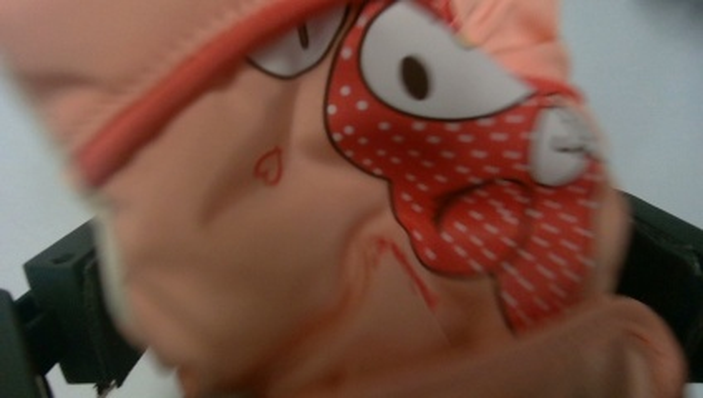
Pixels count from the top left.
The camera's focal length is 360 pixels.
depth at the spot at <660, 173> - 140 mm
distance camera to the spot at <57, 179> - 129 mm
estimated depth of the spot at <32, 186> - 128 mm
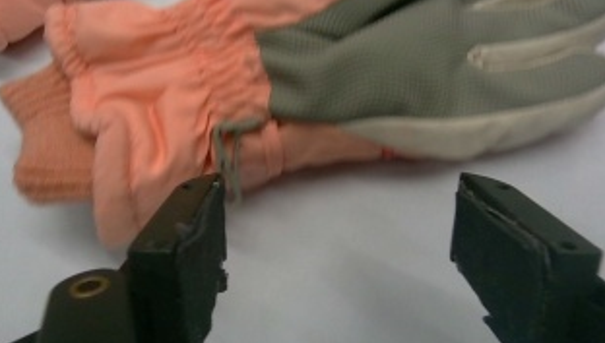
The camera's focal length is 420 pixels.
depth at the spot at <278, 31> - 147 mm
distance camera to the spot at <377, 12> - 150 mm
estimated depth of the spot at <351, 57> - 140 mm
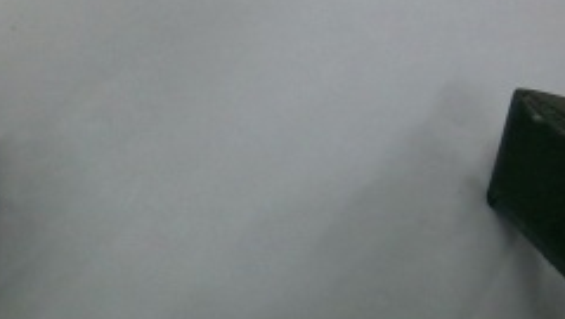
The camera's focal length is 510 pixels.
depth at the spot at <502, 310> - 99 mm
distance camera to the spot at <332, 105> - 106 mm
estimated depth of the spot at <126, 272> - 89 mm
